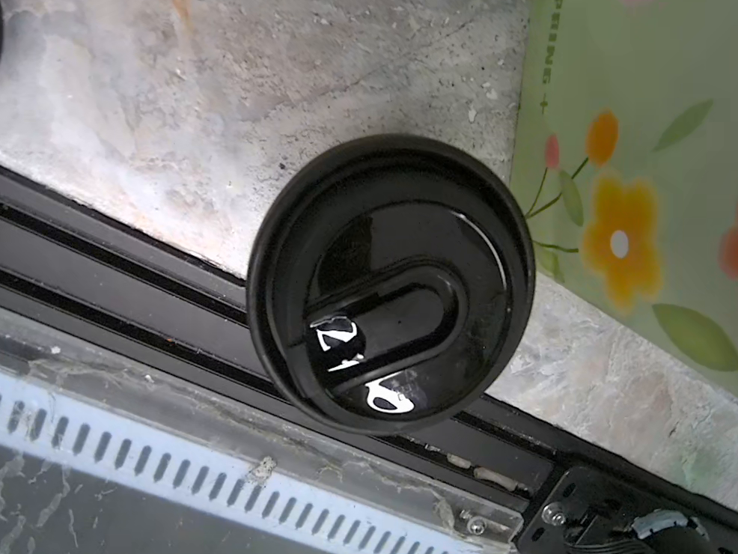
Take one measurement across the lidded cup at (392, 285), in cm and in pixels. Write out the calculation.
Real size ≈ 8.5 cm
Edges: (249, 268), (531, 303)
Size in the image = √((531 - 249)² + (303 - 268)²) = 284 px
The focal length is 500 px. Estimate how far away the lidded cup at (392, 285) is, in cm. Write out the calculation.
Depth = focal length · real size / size in the image = 500 · 8.5 / 284 = 15.0 cm
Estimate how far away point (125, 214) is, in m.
0.24
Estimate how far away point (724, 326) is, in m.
0.13
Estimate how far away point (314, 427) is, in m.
0.28
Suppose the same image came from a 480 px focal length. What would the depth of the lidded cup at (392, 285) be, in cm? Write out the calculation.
Depth = focal length · real size / size in the image = 480 · 8.5 / 284 = 14.4 cm
